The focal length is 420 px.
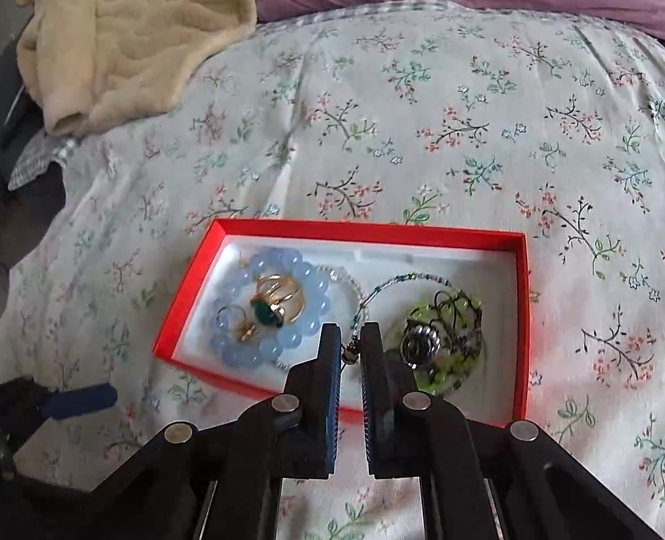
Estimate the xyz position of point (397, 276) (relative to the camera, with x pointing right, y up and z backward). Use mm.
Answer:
(32, -3, -171)

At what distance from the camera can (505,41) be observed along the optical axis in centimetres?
27.1

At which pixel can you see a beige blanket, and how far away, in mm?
(135, 5), 477 mm

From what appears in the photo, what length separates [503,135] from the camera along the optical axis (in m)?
0.246

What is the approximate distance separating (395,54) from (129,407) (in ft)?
1.286

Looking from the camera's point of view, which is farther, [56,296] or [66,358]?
[56,296]

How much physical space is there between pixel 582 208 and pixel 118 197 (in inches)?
20.01

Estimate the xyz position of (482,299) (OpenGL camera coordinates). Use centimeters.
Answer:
(7.0, -1.5, -15.3)

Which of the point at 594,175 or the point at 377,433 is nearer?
the point at 377,433

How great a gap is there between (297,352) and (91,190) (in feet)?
1.556

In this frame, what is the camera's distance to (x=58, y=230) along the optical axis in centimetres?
42.4

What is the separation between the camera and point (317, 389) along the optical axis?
75 mm

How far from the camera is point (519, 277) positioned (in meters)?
0.147

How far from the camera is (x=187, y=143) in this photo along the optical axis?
0.378 metres

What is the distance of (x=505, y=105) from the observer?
0.253m

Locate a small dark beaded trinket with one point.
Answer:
[348, 354]

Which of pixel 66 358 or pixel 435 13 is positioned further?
pixel 435 13

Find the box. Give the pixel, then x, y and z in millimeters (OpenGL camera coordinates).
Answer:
(362, 228), at (16, 21, -180)

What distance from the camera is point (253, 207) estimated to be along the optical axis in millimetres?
276

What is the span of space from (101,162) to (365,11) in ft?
1.537
